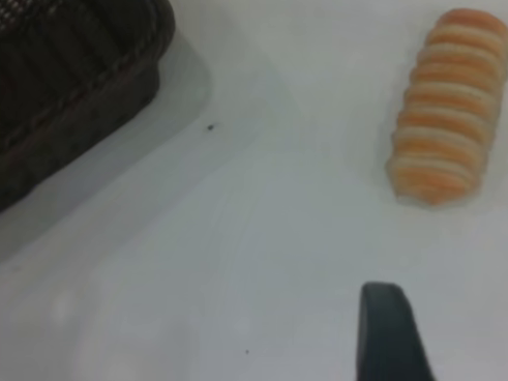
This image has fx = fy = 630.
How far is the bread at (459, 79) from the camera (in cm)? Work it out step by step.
Physical size ≈ 14.4 cm
Endpoints: (424, 204), (479, 11)
Size in the image = √((479 − 424)² + (204 − 11)²) = 201 px
Depth = focal length × physical size ÷ size in the image = 630 × 14.4 ÷ 201 = 45.1 cm
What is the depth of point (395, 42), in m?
0.495
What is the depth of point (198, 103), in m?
0.507
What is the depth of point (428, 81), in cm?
43.6
